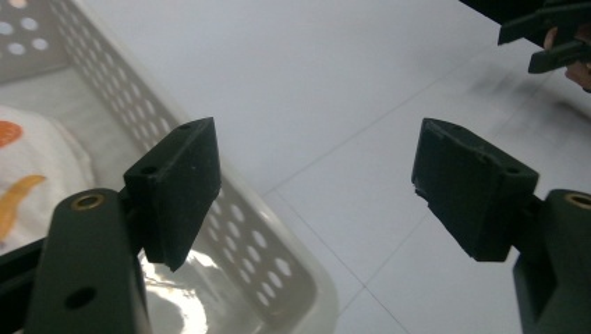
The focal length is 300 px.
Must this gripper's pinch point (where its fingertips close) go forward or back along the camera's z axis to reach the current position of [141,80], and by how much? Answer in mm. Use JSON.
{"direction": "forward", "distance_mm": 42}

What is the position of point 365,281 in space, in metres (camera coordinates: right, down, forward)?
(0.047, 0.077, 0.201)

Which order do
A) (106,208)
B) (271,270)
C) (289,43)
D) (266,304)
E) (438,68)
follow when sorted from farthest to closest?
1. (438,68)
2. (289,43)
3. (266,304)
4. (271,270)
5. (106,208)

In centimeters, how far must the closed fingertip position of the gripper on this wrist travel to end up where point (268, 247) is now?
4.5

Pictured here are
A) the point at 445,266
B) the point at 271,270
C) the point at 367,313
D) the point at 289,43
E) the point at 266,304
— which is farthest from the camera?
the point at 289,43

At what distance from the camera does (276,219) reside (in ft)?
0.398

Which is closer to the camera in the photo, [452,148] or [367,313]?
[452,148]

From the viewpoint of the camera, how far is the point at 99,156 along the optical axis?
209mm

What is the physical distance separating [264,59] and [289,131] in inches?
4.10

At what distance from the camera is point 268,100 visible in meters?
0.284

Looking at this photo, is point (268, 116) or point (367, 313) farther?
point (268, 116)

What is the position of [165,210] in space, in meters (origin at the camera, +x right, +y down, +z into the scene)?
(-0.033, 0.011, 0.075)

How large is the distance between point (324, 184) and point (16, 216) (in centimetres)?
18.9

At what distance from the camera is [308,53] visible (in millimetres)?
347

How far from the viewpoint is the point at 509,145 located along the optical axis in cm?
32.8

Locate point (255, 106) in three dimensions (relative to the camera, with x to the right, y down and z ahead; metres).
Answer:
(-0.036, -0.055, 0.276)

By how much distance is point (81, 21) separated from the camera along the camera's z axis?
7.03 inches

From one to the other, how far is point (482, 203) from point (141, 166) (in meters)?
0.089

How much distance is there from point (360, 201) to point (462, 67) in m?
0.290

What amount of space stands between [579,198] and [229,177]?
11.0cm

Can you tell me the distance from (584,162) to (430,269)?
0.268 m

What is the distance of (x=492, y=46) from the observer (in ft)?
1.525

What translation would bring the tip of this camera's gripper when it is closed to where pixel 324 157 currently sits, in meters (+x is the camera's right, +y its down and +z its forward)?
(0.020, -0.003, 0.150)

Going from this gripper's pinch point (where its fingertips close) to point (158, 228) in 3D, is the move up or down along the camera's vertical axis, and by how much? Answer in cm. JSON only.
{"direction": "down", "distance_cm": 2.0}

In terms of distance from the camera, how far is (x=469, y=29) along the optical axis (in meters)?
0.484

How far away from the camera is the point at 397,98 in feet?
1.096

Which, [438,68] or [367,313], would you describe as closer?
[367,313]
